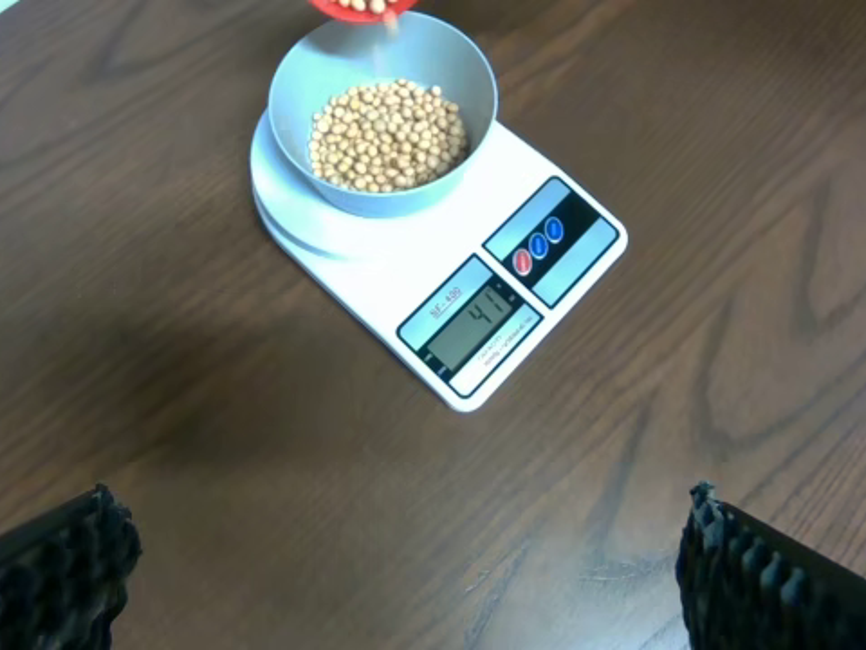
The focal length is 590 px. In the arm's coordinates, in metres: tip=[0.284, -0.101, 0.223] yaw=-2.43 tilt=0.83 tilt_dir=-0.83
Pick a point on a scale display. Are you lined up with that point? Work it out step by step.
Scale display: at (479, 322)
Going straight down, the gripper lands at: (423, 546)
Offset right in the picture ≈ 0.032 m
Offset up in the picture ≈ 0.120 m
Picture right, in the arm's axes = (cos(yaw), sin(yaw)) = (cos(-2.43), sin(-2.43)) = (-0.757, -0.653)
Picture up, in the arm's axes = (-sin(yaw), cos(yaw)) = (0.653, -0.757)
Move = offset right * picture right + offset up * picture up = 0.032 * (-0.757, -0.653) + 0.120 * (0.653, -0.757) = (0.054, -0.112) m
Target = tip + move = (0.284, -0.101) + (0.054, -0.112) = (0.338, -0.213) m
Length of the move = sqrt(0.054^2 + (-0.112)^2) = 0.124 m
Lined up (within 0.02 m)? 0.124 >= 0.02, so no
